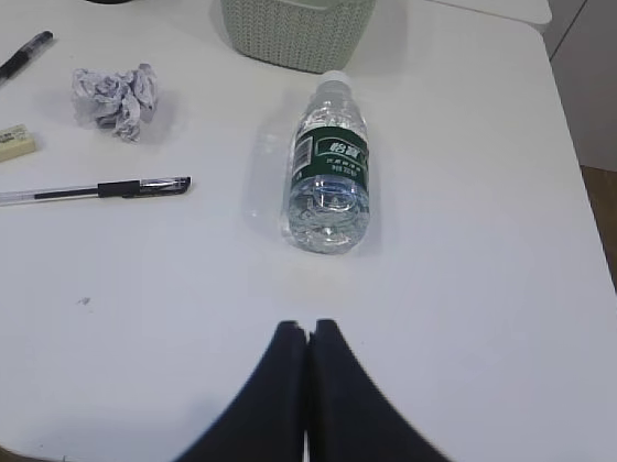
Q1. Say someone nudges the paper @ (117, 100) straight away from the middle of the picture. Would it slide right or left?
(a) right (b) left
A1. b

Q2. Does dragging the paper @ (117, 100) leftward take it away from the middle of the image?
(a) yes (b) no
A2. a

